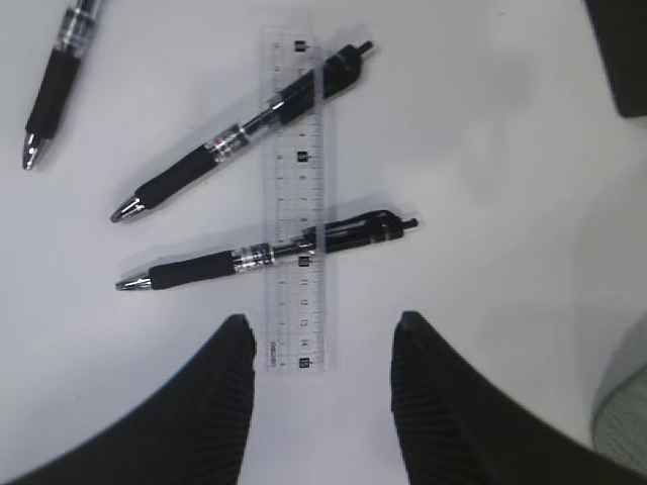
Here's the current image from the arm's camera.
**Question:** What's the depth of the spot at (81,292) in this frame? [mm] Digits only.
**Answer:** 234

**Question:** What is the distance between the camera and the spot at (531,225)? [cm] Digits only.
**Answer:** 26.7

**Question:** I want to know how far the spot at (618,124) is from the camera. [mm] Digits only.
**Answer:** 271

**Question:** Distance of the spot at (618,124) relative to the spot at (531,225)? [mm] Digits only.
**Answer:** 73

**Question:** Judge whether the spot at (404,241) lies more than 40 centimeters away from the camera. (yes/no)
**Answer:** no

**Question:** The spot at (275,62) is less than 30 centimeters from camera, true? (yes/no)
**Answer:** yes

